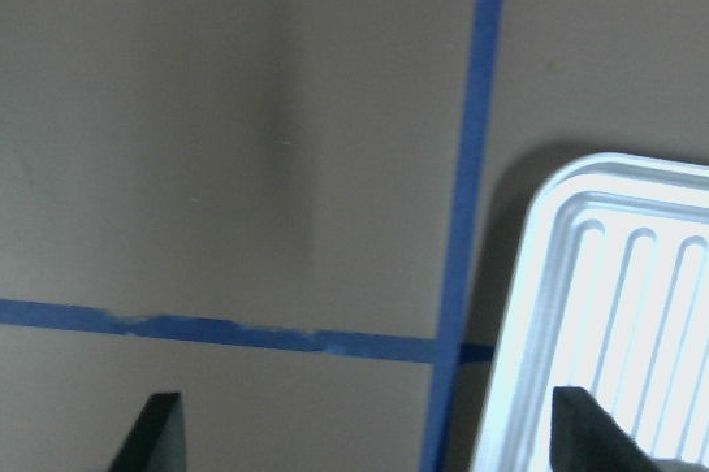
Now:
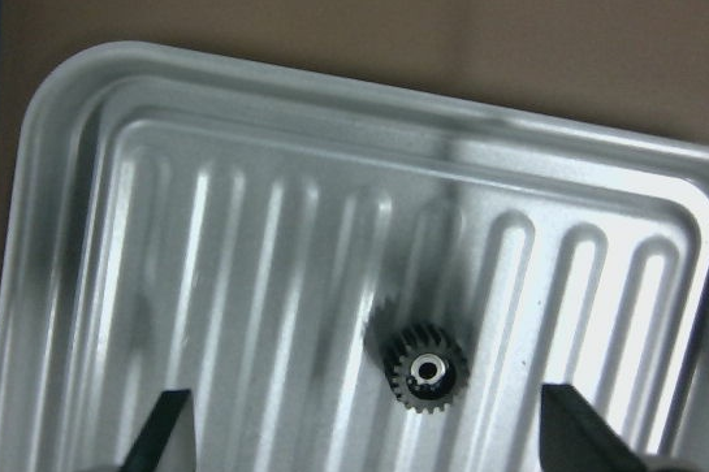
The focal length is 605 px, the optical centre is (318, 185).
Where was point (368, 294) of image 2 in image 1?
out of view
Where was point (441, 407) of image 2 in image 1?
out of view
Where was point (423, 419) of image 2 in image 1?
out of view
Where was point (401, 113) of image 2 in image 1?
out of view
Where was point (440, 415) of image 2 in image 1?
out of view
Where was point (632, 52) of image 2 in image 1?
out of view
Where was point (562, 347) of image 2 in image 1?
out of view
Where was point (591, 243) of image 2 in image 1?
out of view
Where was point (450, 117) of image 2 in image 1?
out of view
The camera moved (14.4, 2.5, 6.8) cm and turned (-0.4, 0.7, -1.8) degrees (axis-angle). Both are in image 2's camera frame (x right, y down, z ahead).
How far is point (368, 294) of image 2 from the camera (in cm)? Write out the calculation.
In image 1: out of view, so can't triangulate
Estimated depth ≈ 16.7 cm
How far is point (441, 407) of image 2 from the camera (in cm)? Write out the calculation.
In image 1: out of view, so can't triangulate
Estimated depth ≈ 15.8 cm
